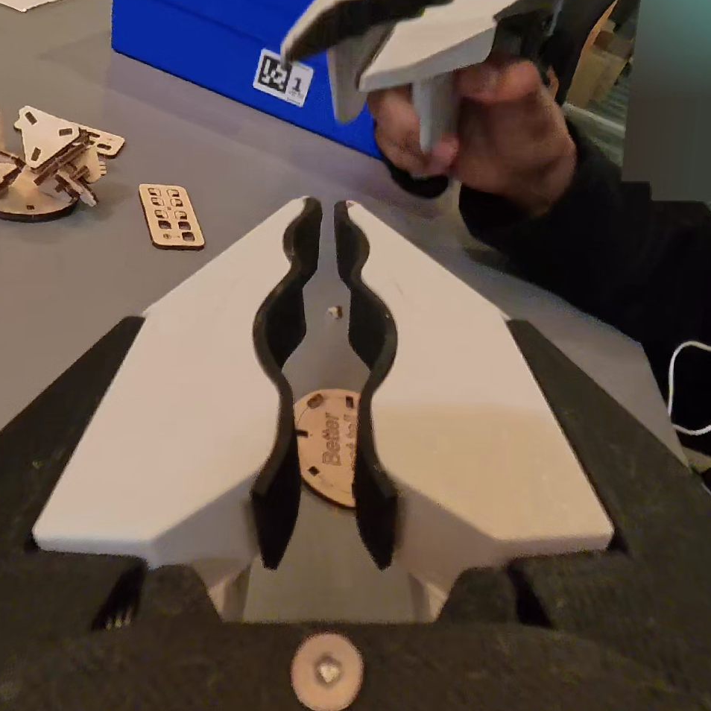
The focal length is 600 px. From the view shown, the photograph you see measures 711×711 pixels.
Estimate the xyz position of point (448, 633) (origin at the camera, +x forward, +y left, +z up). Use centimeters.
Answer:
(5.8, -0.8, -2.4)

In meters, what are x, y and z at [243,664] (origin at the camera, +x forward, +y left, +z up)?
(0.055, 0.010, -0.025)

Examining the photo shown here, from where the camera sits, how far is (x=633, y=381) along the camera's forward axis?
34.1 centimetres

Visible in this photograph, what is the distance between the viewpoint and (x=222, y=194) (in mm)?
331

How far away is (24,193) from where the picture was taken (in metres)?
0.261

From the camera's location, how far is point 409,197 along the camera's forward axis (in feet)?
1.359

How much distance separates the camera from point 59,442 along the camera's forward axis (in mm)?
76

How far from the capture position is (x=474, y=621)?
6.2 centimetres

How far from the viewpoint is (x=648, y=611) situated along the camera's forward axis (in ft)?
0.209

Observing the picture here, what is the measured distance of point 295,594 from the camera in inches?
7.43

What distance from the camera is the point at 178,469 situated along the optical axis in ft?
0.242
